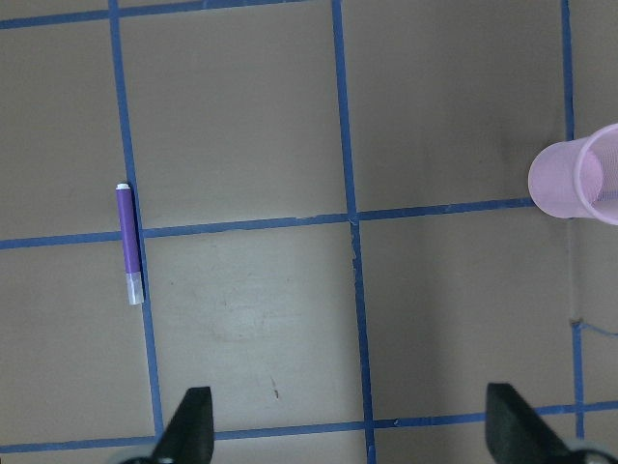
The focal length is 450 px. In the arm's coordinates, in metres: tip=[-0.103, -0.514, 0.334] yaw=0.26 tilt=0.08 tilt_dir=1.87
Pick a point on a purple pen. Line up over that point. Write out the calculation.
Purple pen: pixel (123, 190)
Going straight down, the gripper lands at: (326, 276)
Offset right in the picture ≈ -0.219 m
Offset up in the picture ≈ 0.100 m
Picture right, in the arm's axes = (cos(yaw), sin(yaw)) = (cos(0.26), sin(0.26)) = (0.966, 0.257)
Picture up, in the arm's axes = (-sin(yaw), cos(yaw)) = (-0.257, 0.966)
Move = offset right × picture right + offset up × picture up = -0.219 × (0.966, 0.257) + 0.100 × (-0.257, 0.966) = (-0.237, 0.040) m
Goal = tip + move = (-0.103, -0.514) + (-0.237, 0.040) = (-0.340, -0.474) m
Distance to move = √((-0.237)² + 0.040²) = 0.240 m
Already lined up (within 0.02 m)? 0.240 ≥ 0.02, so no
